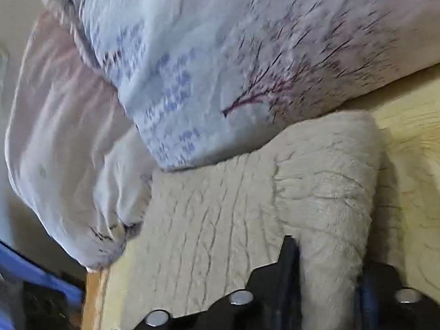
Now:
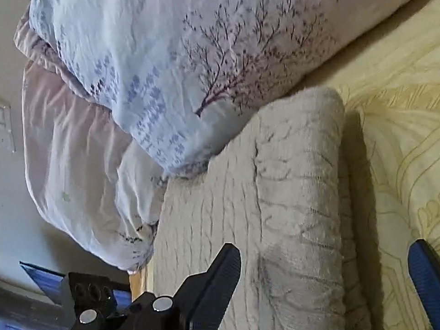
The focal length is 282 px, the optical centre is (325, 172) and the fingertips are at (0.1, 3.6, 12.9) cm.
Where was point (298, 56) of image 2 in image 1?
[356, 77]
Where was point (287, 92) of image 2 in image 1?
[324, 113]
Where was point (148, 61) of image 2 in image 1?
[187, 40]
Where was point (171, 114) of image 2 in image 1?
[192, 107]
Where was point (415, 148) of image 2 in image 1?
out of view
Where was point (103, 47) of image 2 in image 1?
[137, 13]
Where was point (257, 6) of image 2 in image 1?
[336, 13]
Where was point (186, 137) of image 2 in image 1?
[200, 136]
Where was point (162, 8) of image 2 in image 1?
out of view
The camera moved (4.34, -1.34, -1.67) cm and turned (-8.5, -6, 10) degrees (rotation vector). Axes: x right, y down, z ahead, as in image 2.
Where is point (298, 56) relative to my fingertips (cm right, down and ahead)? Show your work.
Same point in image 1: (356, 77)
Lens distortion: small
Corrected for the turn = (356, 77) rotated by (8.5, 6, -10) degrees = (367, 19)
Parallax in x = 367 - 298 = 69 px
Pixels from centre = 367 - 325 = 42 px
Depth = (focal length × move right - pixels from centre × move ahead) / parallax = (282 × 4.34 - 42 × (-1.67)) / 69 = (1223.88 - (-70.14)) / 69 = 1294.02 / 69 = 18.8 cm
Right of the camera ≈ -1.9 cm
Down from the camera ≈ -8.2 cm
Offset = (right, down, depth) - fingertips = (-1.9, -8.2, 18.8) - (0.1, 3.6, 12.9) = (-2.0, -11.8, 5.9) cm
Would closing now pinch that exact spot? no
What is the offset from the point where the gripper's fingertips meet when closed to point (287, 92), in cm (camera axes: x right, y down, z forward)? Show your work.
Same point in image 1: (324, 113)
Lens distortion: small
Corrected for the turn = (324, 113) rotated by (8.5, 6, -10) degrees = (340, 66)
Parallax in x = 340 - 287 = 53 px
Pixels from centre = 340 - 325 = 15 px
Depth = (focal length × move right - pixels from centre × move ahead) / parallax = (282 × 4.34 - 15 × (-1.67)) / 53 = (1223.88 - (-25.05)) / 53 = 1248.93 / 53 = 23.6 cm
Right of the camera ≈ -3.2 cm
Down from the camera ≈ -7.0 cm
Offset = (right, down, depth) - fingertips = (-3.2, -7.0, 23.6) - (0.1, 3.6, 12.9) = (-3.3, -10.6, 10.7) cm
Would closing now pinch that exact spot? no
